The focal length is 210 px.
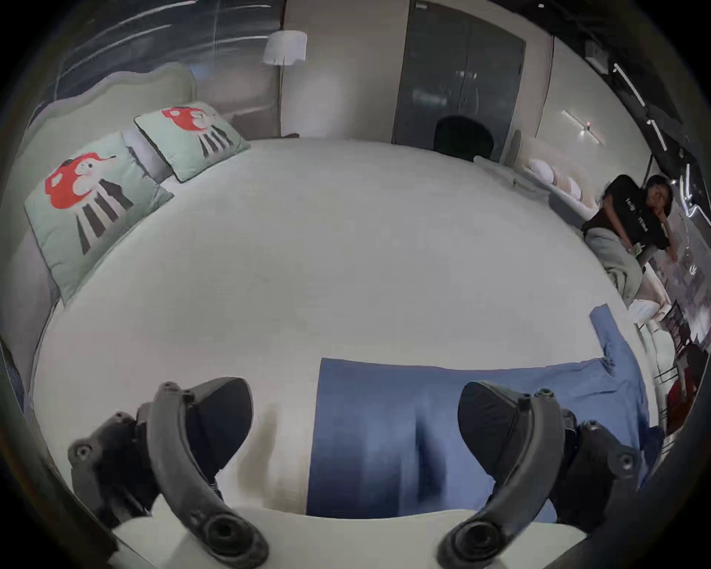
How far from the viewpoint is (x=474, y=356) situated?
187 millimetres

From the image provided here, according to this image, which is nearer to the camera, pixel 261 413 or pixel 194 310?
pixel 261 413

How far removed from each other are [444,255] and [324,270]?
0.18 metres

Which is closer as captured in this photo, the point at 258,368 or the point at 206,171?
the point at 258,368

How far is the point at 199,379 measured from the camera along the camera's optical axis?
14.8 centimetres

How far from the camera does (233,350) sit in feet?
0.57

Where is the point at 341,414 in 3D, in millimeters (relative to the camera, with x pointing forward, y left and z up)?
(147, 12, -104)

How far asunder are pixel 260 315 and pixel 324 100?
2670 millimetres

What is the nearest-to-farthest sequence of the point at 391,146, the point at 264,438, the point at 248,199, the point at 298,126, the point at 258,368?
1. the point at 264,438
2. the point at 258,368
3. the point at 248,199
4. the point at 391,146
5. the point at 298,126

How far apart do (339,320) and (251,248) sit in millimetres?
174

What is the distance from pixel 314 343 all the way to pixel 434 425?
0.427ft

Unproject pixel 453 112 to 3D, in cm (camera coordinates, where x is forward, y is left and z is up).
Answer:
(174.8, -114.8, 202.1)

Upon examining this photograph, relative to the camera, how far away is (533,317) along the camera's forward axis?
8.87 inches

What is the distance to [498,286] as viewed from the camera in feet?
0.85

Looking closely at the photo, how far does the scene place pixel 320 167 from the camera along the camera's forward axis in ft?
1.74

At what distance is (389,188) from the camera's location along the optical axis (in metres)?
0.45

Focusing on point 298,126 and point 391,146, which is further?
point 298,126

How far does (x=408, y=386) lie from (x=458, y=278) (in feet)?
0.54

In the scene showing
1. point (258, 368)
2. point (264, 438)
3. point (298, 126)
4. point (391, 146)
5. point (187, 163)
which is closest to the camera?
point (264, 438)

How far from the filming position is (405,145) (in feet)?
7.10

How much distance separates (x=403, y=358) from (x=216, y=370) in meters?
0.18

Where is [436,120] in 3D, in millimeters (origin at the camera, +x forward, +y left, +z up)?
(1870, -941, 1929)

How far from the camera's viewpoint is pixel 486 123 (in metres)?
1.74
